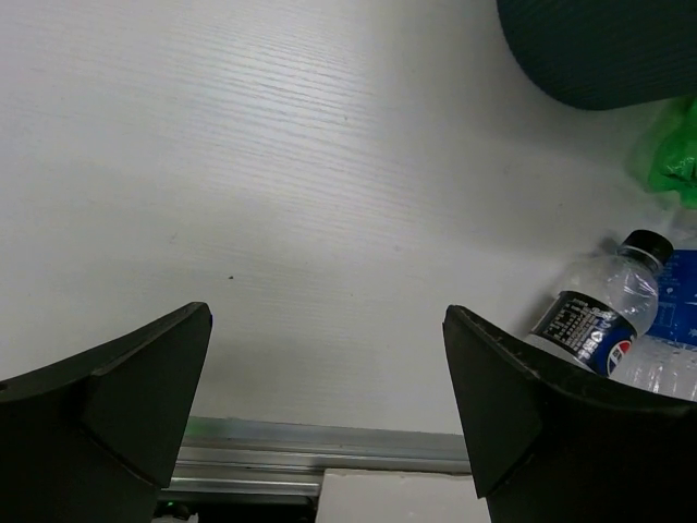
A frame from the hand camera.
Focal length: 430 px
pixel x=16, y=175 depth estimate (centimeters):
24
est. distance pixel x=87, y=71 to pixel x=472, y=319 (centimeters):
25
line length pixel x=16, y=175 to pixel x=123, y=199 (centimeters):
6
larger camera distance pixel x=87, y=71 or pixel x=221, y=406:
pixel x=221, y=406
how much farther pixel x=569, y=17 is than pixel x=472, y=319 (centimeters):
11
pixel x=38, y=57 range from camera (centimeters):
24
sensor-to-pixel x=123, y=199 distance (centimeters):
26
straight-line distance pixel x=221, y=406 to pixel x=569, y=17 (centimeters):
32
